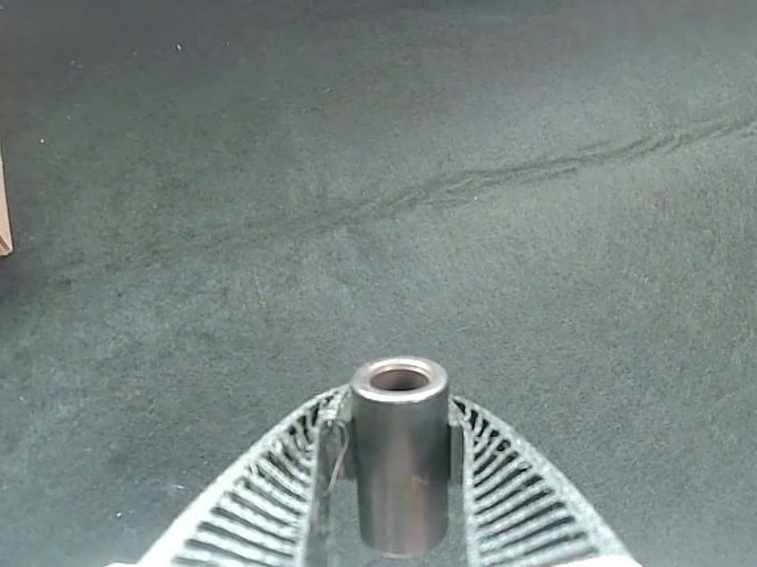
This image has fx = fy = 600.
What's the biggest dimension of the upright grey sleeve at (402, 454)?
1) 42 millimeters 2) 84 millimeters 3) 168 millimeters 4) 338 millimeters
1)
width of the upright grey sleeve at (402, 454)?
21 millimeters
